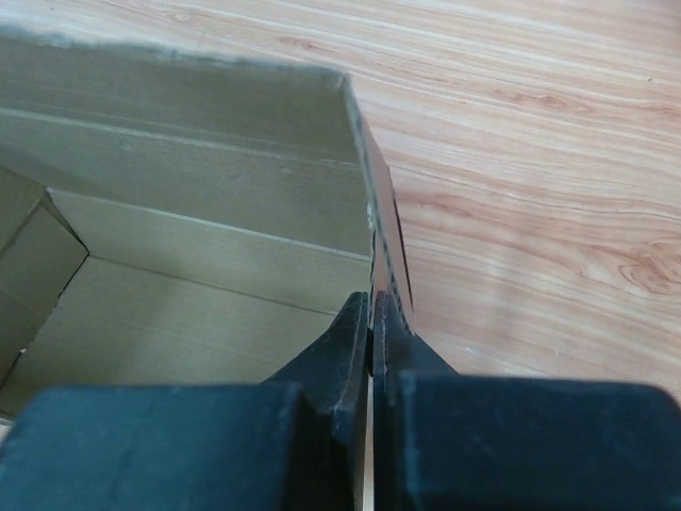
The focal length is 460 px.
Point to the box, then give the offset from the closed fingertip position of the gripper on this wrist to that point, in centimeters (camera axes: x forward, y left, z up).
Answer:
[168,319], offset (9.4, 9.3, -1.6)

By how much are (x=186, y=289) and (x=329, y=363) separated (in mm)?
176

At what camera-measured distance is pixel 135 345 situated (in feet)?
0.794

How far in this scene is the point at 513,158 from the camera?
24.2cm

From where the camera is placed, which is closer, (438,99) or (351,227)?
(351,227)

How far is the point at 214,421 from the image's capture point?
33 mm

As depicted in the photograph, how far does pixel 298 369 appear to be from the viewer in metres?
0.087

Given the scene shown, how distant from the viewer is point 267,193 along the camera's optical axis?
0.152 m

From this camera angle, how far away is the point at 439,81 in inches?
10.20

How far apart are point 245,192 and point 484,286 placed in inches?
5.22

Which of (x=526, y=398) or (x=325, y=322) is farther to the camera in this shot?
(x=325, y=322)

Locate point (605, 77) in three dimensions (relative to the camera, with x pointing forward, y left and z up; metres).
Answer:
(0.245, -0.149, 0.100)

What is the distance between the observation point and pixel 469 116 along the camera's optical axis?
25.1cm

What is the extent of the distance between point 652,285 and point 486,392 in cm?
23.3

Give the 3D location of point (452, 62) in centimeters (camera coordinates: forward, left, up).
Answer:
(26.1, -6.6, 11.3)

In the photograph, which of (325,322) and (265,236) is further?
(325,322)

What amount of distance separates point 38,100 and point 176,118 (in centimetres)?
4.2

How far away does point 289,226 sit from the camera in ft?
0.572
